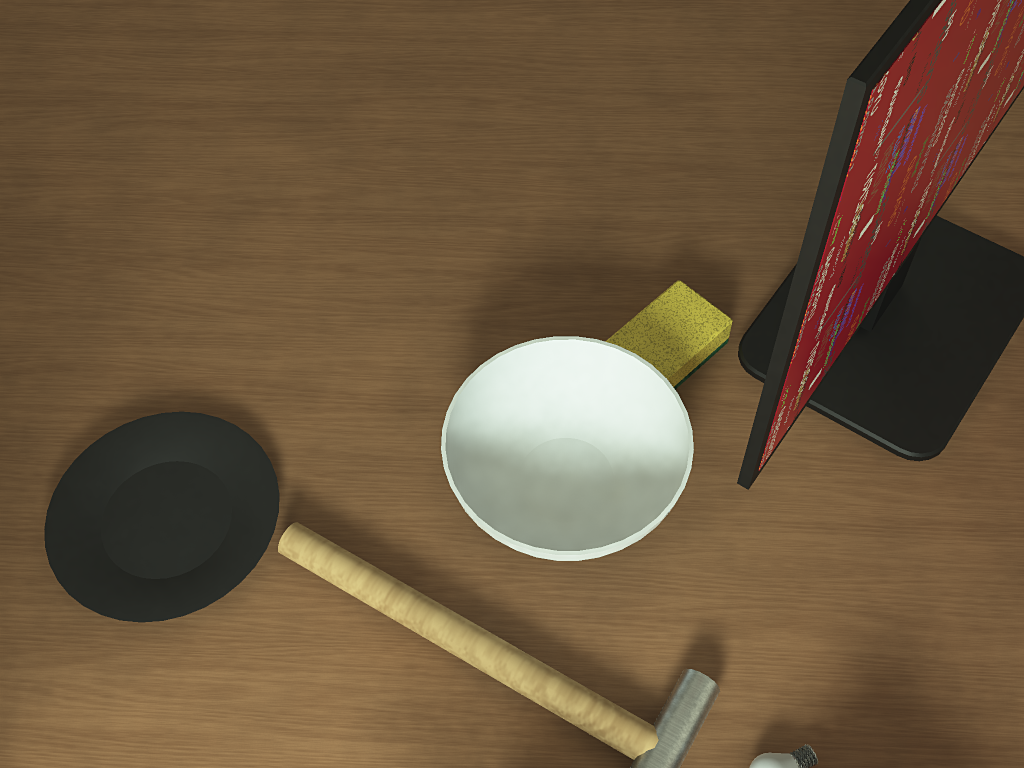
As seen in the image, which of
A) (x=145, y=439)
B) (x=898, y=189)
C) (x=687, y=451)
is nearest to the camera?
(x=898, y=189)

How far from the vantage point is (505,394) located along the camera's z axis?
2.971 feet

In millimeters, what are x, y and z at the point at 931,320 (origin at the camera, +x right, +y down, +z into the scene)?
(325, -49, 955)

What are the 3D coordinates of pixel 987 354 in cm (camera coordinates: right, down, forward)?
(36.2, -2.2, 93.7)

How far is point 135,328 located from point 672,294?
42.6 centimetres

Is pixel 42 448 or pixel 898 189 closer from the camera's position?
pixel 898 189

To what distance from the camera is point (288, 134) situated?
3.585ft

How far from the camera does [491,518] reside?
0.86 metres

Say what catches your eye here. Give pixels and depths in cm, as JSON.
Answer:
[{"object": "sponge", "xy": [676, 333], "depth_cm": 93.0}, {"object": "bowl", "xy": [567, 447], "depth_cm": 91.0}]

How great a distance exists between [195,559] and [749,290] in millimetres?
474

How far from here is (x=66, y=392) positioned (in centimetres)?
95.2

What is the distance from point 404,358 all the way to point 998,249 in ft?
1.59

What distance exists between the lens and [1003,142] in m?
1.07

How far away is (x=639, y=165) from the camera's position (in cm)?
106.2

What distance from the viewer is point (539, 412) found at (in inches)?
36.10

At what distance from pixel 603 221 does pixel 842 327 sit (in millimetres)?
337

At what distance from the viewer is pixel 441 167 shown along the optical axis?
1.07 metres

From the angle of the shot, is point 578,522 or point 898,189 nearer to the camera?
point 898,189
